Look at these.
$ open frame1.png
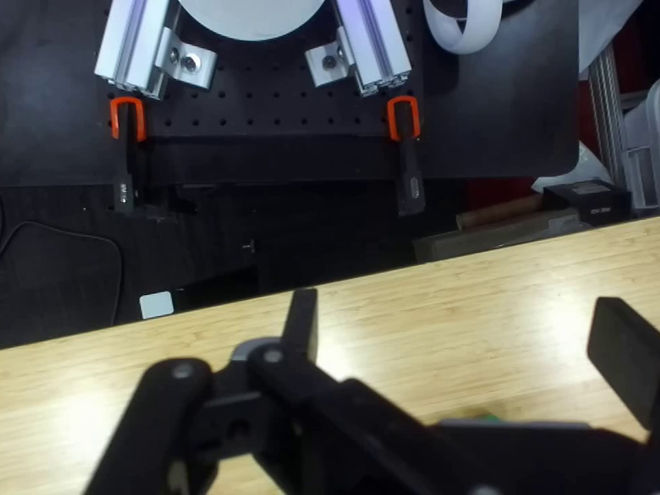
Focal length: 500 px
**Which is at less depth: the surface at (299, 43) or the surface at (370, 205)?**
the surface at (299, 43)

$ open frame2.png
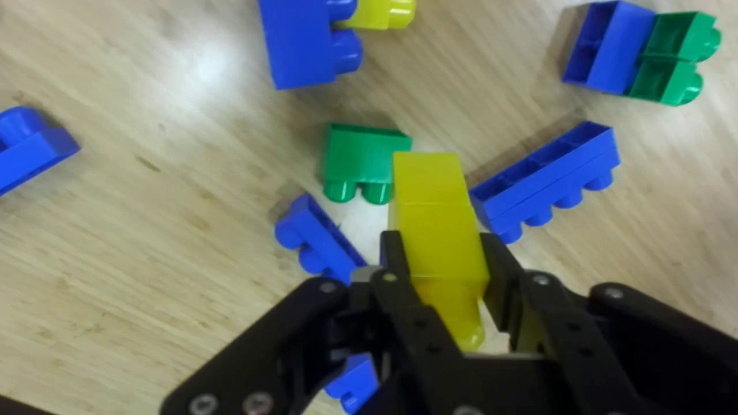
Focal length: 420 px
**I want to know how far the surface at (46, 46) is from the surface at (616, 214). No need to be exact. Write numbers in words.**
fifty centimetres

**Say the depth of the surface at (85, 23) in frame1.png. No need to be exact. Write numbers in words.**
fifty-six centimetres

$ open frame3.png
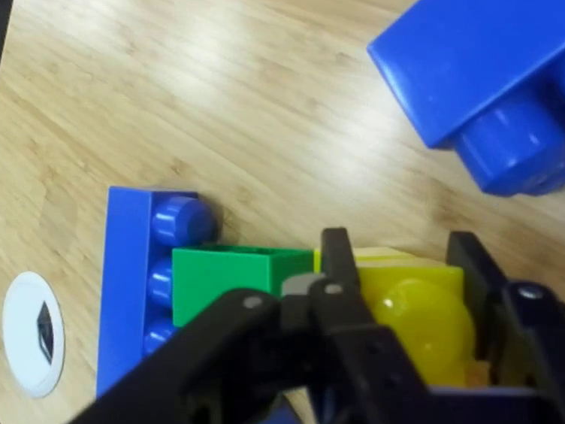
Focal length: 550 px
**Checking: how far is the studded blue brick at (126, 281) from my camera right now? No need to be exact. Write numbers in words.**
twenty-eight centimetres

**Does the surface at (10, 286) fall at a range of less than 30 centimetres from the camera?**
nope

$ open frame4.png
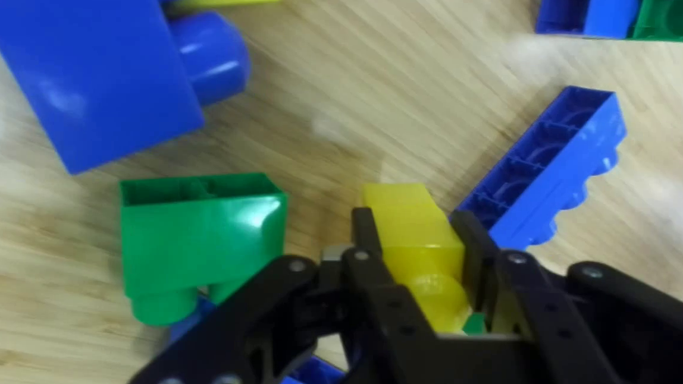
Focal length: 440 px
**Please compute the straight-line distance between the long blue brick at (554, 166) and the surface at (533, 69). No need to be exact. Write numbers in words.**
six centimetres

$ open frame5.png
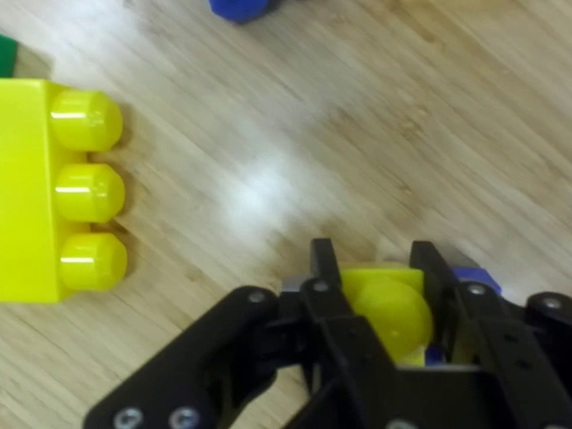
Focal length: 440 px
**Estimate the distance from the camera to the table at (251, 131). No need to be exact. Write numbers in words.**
twenty centimetres

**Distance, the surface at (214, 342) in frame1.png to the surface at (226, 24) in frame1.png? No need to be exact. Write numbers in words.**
thirty-three centimetres

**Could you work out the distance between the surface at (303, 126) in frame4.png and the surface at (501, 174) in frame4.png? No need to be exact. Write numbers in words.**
thirteen centimetres

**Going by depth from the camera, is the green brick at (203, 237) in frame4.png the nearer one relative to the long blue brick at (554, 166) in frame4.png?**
yep

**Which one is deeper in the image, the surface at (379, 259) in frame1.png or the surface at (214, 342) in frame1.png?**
the surface at (379, 259) in frame1.png

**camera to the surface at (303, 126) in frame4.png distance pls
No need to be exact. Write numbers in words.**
twenty-one centimetres

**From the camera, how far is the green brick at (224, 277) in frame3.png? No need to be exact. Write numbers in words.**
twenty-four centimetres

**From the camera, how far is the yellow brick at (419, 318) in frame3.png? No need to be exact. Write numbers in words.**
fourteen centimetres

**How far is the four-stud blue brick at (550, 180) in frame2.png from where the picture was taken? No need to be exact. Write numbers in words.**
thirty-six centimetres

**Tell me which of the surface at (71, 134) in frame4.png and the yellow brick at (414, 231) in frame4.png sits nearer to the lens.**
the surface at (71, 134) in frame4.png

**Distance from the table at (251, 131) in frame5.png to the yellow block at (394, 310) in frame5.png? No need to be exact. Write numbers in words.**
eleven centimetres

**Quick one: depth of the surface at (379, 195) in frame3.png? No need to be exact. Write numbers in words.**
twenty-three centimetres

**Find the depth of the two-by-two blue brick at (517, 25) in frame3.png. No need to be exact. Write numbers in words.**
fourteen centimetres

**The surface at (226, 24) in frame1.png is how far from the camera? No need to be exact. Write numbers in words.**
fifty-four centimetres

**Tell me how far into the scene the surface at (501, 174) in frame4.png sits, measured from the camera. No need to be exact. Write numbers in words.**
twenty-seven centimetres

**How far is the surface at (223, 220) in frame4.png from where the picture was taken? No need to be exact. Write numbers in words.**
seventeen centimetres

